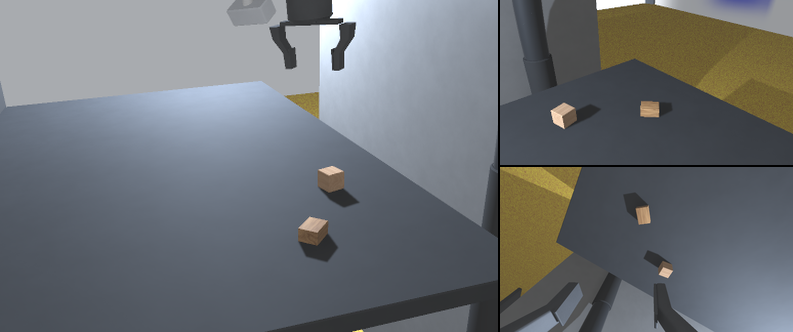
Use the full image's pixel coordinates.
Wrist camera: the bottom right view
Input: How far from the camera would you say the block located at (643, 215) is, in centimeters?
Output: 31.3 cm
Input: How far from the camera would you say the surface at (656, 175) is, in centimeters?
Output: 28.6 cm
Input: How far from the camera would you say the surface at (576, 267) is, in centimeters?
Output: 66.4 cm
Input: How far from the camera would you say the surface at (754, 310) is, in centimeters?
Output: 49.5 cm
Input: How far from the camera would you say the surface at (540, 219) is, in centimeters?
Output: 137.2 cm
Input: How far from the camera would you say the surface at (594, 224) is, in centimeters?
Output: 36.3 cm
